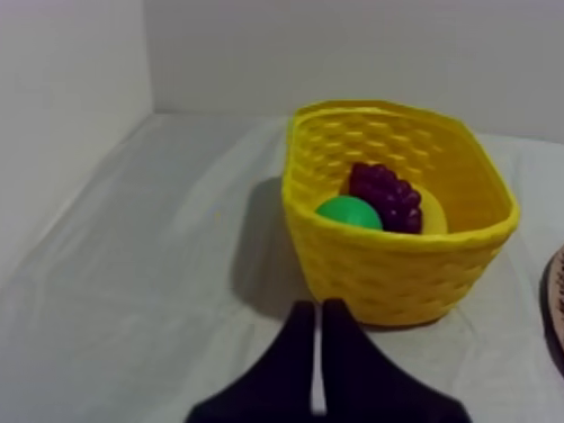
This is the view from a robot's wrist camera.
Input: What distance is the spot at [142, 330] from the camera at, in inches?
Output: 14.2 in.
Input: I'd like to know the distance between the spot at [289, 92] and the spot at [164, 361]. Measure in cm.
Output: 50.0 cm.
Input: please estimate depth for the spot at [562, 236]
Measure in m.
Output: 0.440 m.
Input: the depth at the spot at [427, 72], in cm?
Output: 63.8 cm.
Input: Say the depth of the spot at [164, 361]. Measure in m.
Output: 0.332 m.
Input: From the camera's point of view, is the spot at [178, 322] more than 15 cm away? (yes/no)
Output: Yes.
